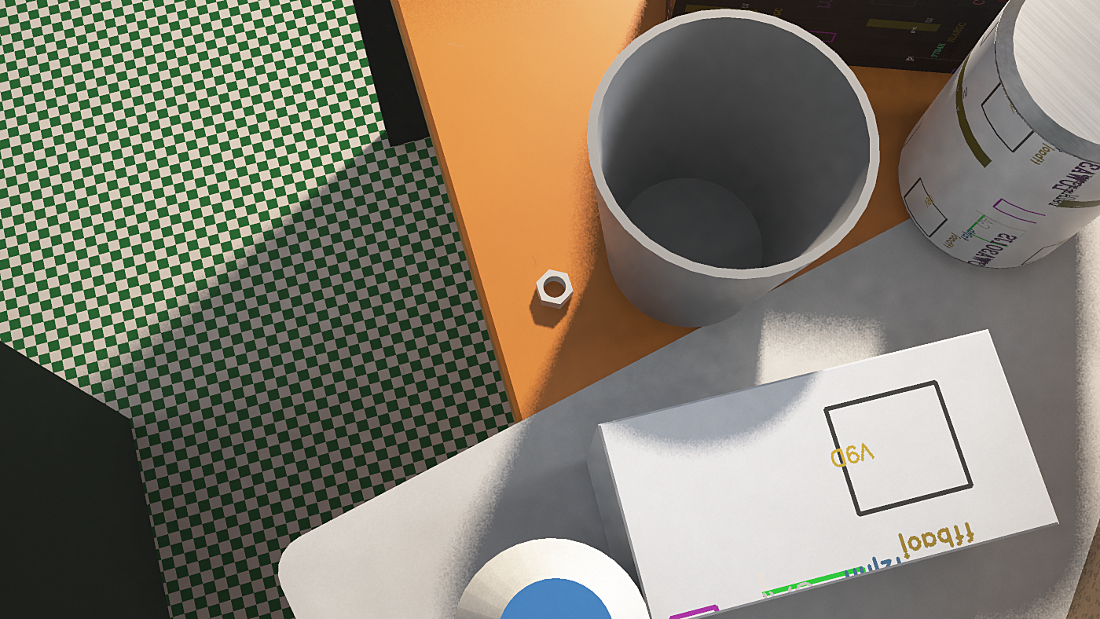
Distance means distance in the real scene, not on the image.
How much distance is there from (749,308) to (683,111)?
85mm

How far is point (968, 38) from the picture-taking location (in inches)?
18.37

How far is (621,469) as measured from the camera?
372mm

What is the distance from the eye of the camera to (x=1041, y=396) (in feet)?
1.496

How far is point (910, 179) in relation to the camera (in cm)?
46.2

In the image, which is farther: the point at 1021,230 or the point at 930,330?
the point at 930,330

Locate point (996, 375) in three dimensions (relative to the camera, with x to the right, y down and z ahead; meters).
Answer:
(0.146, 0.021, 0.384)

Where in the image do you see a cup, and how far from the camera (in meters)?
[726,161], 0.457 meters

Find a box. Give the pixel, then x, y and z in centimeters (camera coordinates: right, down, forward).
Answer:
(817, 478), at (8.5, 5.4, 37.3)

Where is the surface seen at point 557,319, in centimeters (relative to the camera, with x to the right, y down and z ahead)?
(0.3, 0.4, 46.0)

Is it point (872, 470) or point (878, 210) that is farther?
point (878, 210)

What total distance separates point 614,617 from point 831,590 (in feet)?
0.470

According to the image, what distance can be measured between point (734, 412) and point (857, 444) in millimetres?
40

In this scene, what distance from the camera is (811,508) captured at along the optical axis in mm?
370

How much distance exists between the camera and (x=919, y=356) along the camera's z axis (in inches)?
15.15

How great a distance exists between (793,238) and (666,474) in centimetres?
10.9

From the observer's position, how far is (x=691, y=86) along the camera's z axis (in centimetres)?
41.4

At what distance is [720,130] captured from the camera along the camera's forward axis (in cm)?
44.0

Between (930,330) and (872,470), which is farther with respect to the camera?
(930,330)
